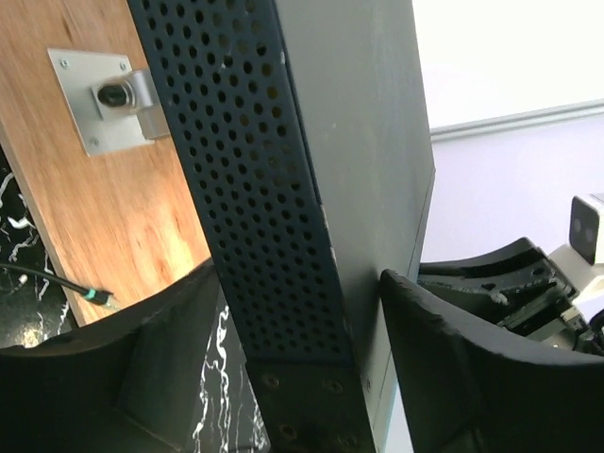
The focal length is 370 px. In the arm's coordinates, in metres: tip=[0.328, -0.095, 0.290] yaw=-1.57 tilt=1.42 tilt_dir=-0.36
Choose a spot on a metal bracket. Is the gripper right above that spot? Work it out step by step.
Metal bracket: pixel (111, 99)
Going straight down, the gripper lands at: (298, 277)
Offset right in the picture ≈ 0.067 m (measured parallel to the ground, though from here the point appears left of the landing spot)
Offset up in the picture ≈ 0.204 m
Picture right, in the arm's axes = (cos(yaw), sin(yaw)) = (cos(-1.57), sin(-1.57)) = (0.001, -1.000)
Picture up, in the arm's axes = (-sin(yaw), cos(yaw)) = (1.000, 0.001)
Move = offset right * picture right + offset up * picture up = 0.067 * (0.001, -1.000) + 0.204 * (1.000, 0.001) = (0.204, -0.067) m
Goal = tip + move = (0.328, -0.095) + (0.204, -0.067) = (0.532, -0.162) m
Length of the move = sqrt(0.204^2 + (-0.067)^2) = 0.215 m
Lined up (within 0.02 m)? 0.215 >= 0.02, so no
